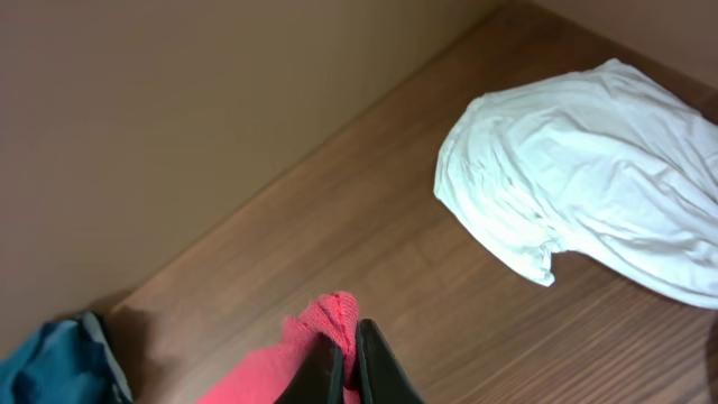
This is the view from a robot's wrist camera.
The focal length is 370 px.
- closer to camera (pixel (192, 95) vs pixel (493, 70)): pixel (192, 95)
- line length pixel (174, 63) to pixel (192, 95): 55 millimetres
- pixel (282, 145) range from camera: 694 millimetres
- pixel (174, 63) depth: 480 millimetres
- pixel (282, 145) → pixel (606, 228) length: 544 millimetres
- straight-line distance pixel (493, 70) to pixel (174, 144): 580 millimetres
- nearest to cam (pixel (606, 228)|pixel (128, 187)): pixel (606, 228)
